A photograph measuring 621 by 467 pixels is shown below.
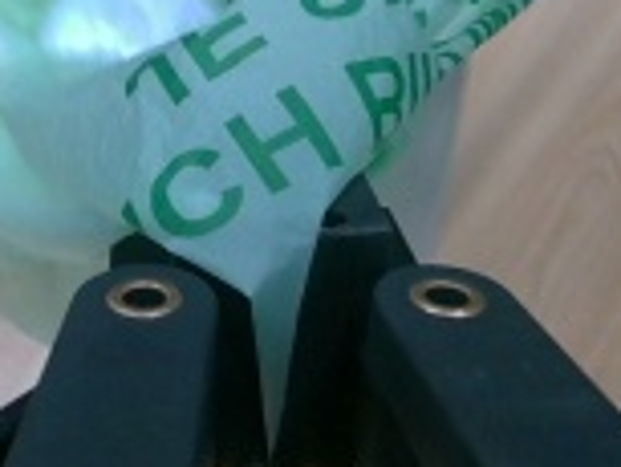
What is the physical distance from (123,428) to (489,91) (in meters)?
0.35

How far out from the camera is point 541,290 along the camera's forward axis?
32.2 centimetres

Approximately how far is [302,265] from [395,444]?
21mm

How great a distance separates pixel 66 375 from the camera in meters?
0.07

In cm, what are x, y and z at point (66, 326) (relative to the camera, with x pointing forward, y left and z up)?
(7.2, 2.0, -0.8)

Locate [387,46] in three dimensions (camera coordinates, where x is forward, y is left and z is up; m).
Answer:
(0.098, -0.008, 0.021)

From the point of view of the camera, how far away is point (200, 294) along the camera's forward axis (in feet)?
0.26

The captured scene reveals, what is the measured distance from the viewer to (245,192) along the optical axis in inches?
3.61

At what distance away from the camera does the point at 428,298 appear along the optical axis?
0.270ft

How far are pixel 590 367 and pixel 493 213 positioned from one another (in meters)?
0.07

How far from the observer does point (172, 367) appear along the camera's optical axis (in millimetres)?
68

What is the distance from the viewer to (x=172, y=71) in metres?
0.09

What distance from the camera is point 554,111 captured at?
383mm

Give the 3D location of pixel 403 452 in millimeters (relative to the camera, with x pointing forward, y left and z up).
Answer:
(79, -7, -19)

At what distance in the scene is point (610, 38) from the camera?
0.41 meters
